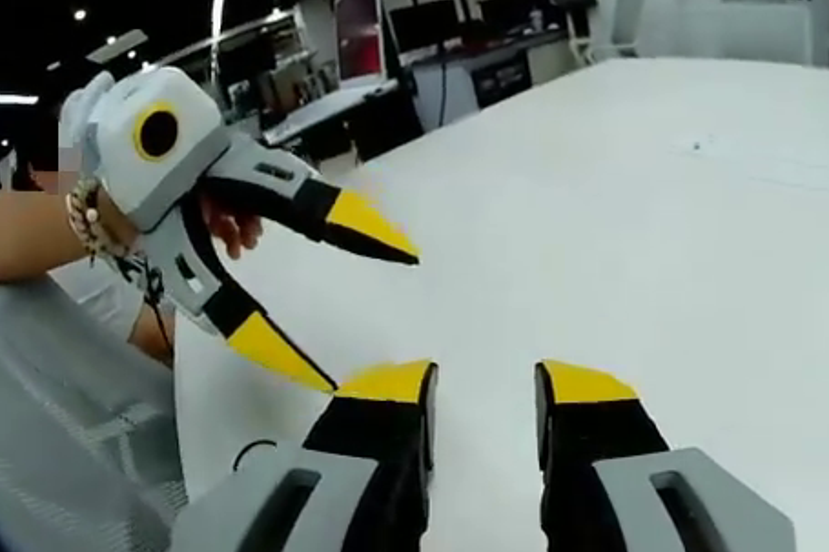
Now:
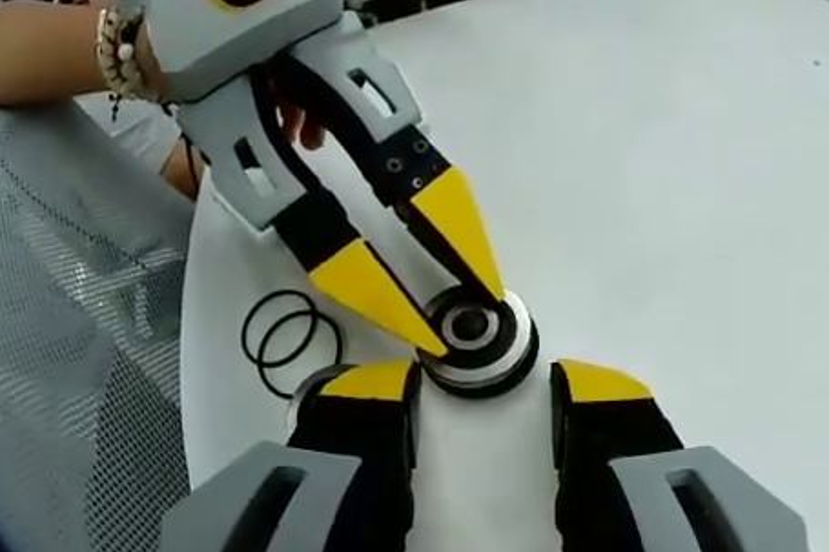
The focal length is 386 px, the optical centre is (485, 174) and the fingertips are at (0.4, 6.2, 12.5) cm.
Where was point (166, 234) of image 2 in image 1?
[143, 391]
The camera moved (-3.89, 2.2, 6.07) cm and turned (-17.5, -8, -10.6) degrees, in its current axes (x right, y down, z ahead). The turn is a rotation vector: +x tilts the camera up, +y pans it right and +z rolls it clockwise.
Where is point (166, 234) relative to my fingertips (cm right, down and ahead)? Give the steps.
Match in image 1: (143, 391)
Lens distortion: too large to triangulate
Estimated depth: about 21.0 cm
Right of the camera: about -23.6 cm
Down from the camera: about 4.4 cm
Offset = (right, down, depth) - fingertips = (-23.6, 4.4, 21.0) - (0.4, 6.2, 12.5) = (-24.0, -1.8, 8.5) cm
Is that point where the fingertips would close? no
